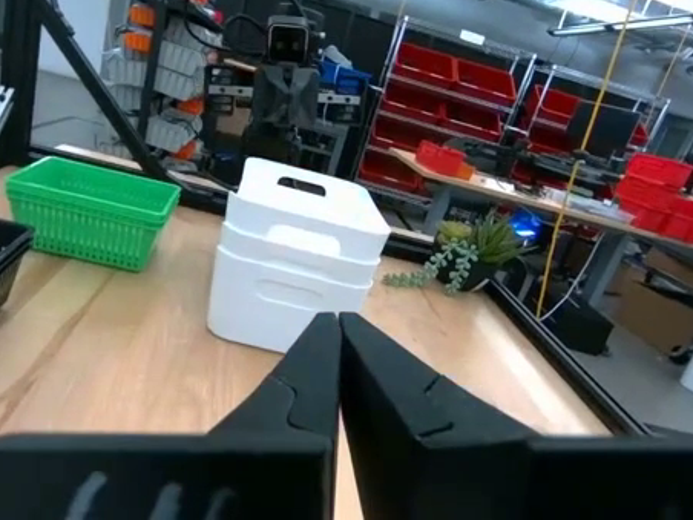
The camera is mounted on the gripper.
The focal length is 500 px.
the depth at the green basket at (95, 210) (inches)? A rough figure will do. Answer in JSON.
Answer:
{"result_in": 18}
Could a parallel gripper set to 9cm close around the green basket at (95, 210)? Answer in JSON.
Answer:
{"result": false}
